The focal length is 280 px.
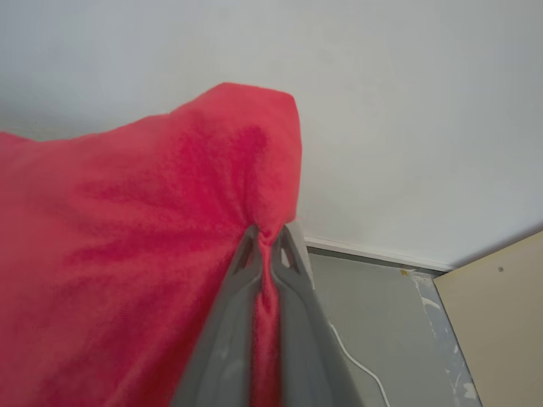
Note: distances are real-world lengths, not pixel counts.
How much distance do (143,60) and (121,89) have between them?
0.052m

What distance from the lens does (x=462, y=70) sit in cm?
36.4

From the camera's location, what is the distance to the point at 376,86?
1.234 feet

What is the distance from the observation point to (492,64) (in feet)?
1.187

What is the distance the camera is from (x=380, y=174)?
493 millimetres

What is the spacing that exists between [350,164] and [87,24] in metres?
0.390

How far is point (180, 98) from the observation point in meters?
0.376

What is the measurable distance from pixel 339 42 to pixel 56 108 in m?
0.370

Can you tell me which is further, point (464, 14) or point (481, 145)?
point (481, 145)

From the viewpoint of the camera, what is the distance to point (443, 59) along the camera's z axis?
0.353m

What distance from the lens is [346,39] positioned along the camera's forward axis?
0.334m

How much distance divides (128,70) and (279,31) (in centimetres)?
18.4

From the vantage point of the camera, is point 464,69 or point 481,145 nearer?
point 464,69

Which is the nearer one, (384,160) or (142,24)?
(142,24)

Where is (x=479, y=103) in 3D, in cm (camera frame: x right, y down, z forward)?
(30.2, -14.5, 40.2)

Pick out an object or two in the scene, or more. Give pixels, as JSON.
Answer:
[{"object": "garment", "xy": [102, 238]}, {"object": "white cable", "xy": [356, 362]}]

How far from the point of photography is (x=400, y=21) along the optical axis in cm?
32.1

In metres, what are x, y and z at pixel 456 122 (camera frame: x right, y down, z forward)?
(0.281, -0.123, 0.422)
